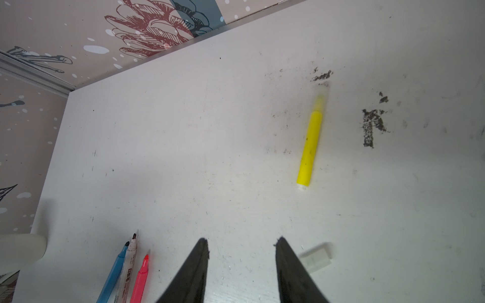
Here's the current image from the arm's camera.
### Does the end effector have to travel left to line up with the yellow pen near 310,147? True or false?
false

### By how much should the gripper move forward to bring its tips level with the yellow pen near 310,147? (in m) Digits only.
0.137

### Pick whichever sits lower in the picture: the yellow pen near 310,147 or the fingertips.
the fingertips

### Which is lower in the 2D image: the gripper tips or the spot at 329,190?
the gripper tips

